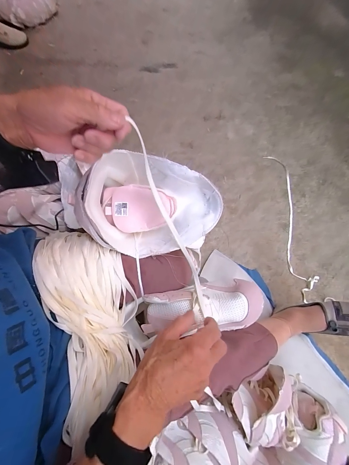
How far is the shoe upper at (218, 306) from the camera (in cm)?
35.3
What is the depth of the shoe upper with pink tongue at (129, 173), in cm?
35.4
